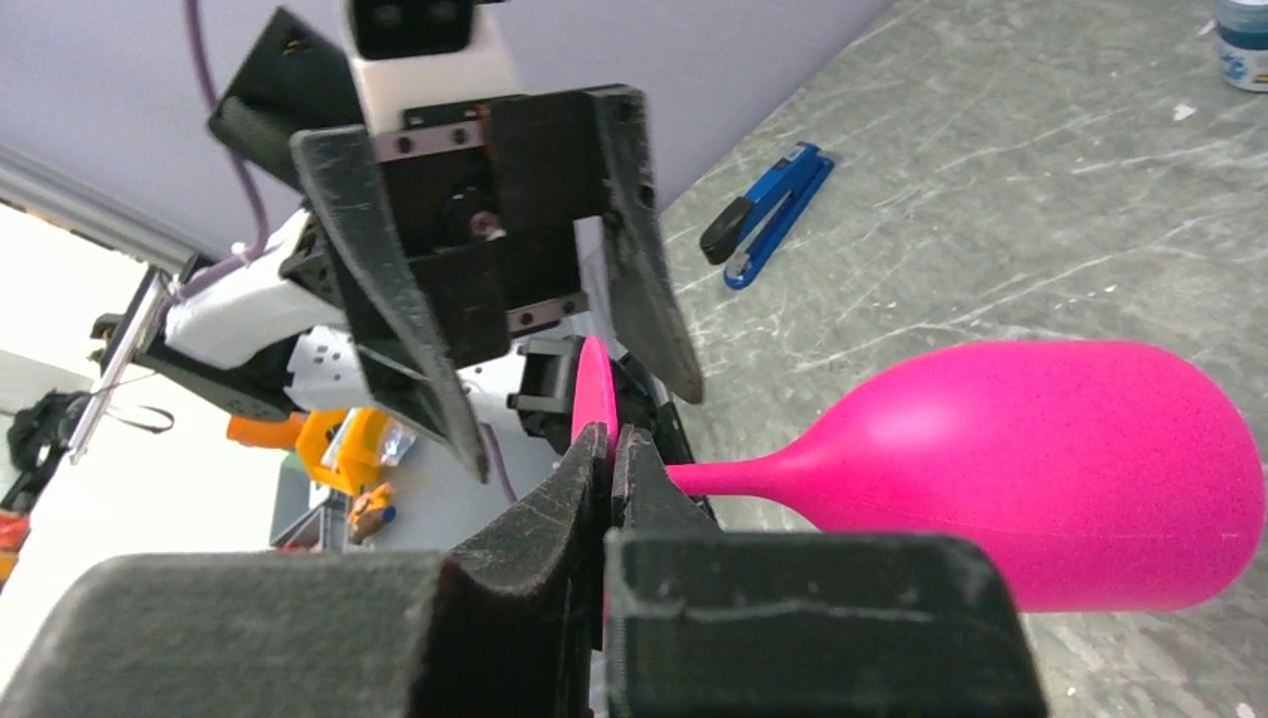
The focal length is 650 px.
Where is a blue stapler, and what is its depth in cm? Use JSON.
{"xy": [770, 208], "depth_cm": 60.5}
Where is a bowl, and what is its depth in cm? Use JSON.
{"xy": [1077, 464], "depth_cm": 15.6}
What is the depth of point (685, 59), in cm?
67.5
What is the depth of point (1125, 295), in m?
0.404
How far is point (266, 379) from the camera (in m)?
0.517
